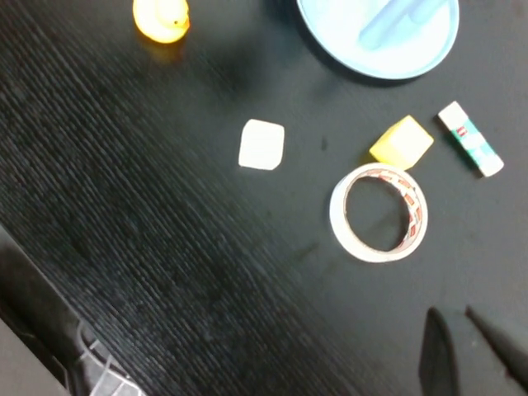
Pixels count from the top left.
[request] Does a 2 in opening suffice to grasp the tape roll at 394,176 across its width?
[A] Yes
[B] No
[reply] B
